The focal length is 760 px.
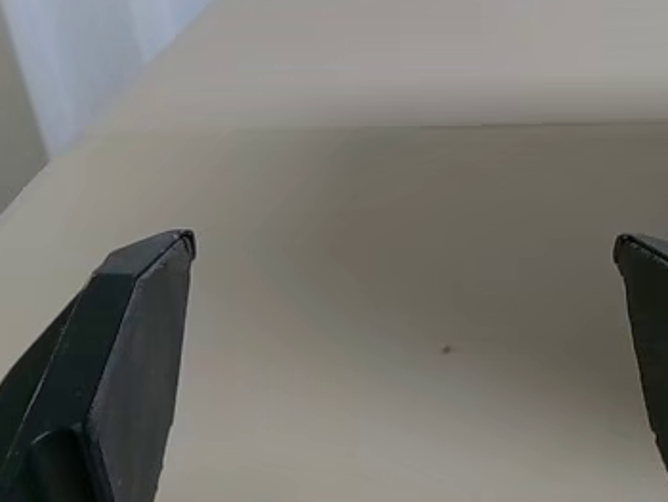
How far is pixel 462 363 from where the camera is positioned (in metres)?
0.239

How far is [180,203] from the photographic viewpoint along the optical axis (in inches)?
13.82

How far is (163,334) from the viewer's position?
0.310 ft

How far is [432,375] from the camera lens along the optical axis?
0.776 ft

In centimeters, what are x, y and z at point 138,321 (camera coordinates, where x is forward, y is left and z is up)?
(8.3, 2.1, -0.8)

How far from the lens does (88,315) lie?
80mm

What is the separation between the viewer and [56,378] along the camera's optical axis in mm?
72

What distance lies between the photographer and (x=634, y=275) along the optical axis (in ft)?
0.347

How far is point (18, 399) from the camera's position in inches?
2.78

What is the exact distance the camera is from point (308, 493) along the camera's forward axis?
201 mm
